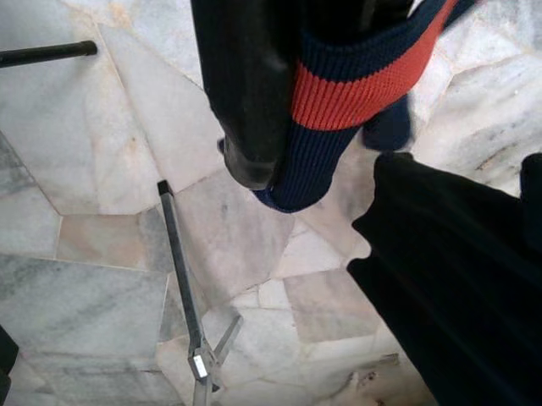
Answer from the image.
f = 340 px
Looking at this photo, is the surface at (189, 109) or the surface at (522, 142) farther from where the picture was taken? Return JSON.
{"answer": "surface at (522, 142)"}
From the surface at (41, 266), how far is the surface at (189, 109) in mm? No need to be exact. Return JSON.
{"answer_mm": 484}
I'm trying to figure out if the surface at (423, 117) or the surface at (38, 101) is closer to the camera. Which? Return JSON.
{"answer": "surface at (38, 101)"}
From where this photo was taken, how far away is the surface at (41, 266) in mm? No need to be exact. Return JSON.
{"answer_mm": 747}
In this picture, how far from the camera is the surface at (268, 289) in mm? No need to be exact. Return JSON.
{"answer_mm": 869}
Give the depth of the surface at (51, 332) relative to the camera. [mm] No need to be exact. Return JSON.
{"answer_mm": 816}
Estimate the distance that separates the surface at (423, 117) and the surface at (38, 101). [mm] No need to be exact. Return JSON.
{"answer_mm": 774}
Tell me how far it is between the surface at (268, 289) and the surface at (51, 332). [mm] No need to be exact. Return JSON.
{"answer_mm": 537}
